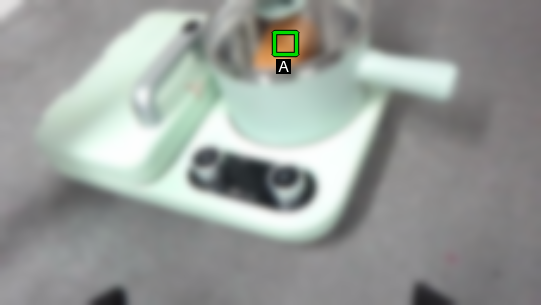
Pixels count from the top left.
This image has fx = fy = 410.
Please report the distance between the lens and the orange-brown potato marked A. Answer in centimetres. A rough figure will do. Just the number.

38

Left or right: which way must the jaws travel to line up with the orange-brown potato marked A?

right

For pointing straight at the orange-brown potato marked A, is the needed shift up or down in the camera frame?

up

